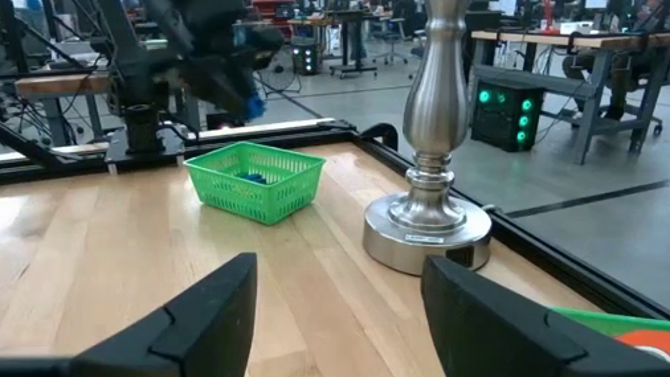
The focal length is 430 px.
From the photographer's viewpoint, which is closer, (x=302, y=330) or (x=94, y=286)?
(x=302, y=330)

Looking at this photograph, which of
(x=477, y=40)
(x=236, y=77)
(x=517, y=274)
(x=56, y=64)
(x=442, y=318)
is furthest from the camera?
(x=477, y=40)

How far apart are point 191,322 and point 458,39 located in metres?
0.364

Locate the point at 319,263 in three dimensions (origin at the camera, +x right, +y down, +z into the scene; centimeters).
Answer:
(-1.6, 7.4, 42.1)

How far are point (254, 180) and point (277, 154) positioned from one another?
0.155 ft

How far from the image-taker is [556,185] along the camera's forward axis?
8.603 feet

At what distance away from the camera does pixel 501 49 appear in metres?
3.518

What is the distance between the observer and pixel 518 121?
10.118 feet

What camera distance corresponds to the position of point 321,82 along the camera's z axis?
4679 millimetres

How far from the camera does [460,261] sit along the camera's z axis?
15.64 inches

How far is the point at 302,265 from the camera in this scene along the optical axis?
0.418 metres

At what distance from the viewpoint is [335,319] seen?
34.5 centimetres

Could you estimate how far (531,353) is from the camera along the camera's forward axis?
0.214ft

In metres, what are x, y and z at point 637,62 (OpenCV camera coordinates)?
(1.984, -0.825, 2.984)

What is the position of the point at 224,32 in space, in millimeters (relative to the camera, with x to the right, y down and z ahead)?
(-124, -174, 476)

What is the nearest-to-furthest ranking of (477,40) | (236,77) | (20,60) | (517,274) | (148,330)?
(148,330) → (517,274) → (236,77) → (20,60) → (477,40)

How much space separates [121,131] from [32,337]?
54.2 cm

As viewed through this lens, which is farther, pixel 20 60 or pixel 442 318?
pixel 20 60

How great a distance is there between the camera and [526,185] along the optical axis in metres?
2.630

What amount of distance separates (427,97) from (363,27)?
476.3cm

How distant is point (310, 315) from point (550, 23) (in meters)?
2.930

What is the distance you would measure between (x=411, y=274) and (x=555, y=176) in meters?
2.683

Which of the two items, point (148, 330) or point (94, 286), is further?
point (94, 286)
